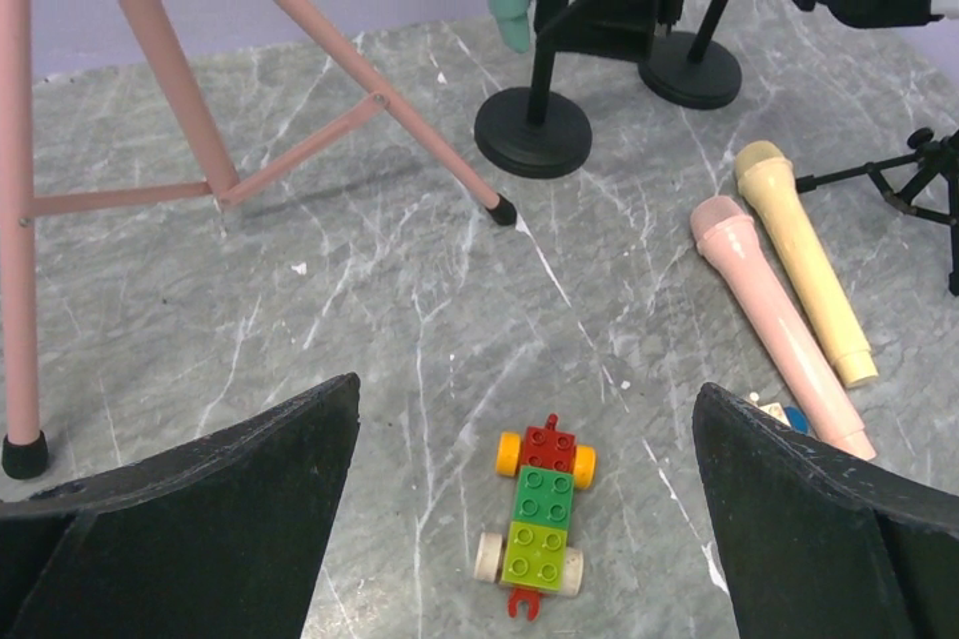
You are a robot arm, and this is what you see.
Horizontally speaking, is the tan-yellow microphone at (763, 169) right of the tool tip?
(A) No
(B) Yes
(B)
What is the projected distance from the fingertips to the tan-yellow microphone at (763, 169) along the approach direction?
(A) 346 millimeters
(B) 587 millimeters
(A)
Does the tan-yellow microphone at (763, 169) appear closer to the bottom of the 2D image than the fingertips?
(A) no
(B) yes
(A)
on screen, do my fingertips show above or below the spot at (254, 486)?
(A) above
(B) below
(A)
